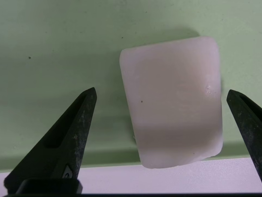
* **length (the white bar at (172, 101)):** 8.2 cm
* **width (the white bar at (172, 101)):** 5.8 cm
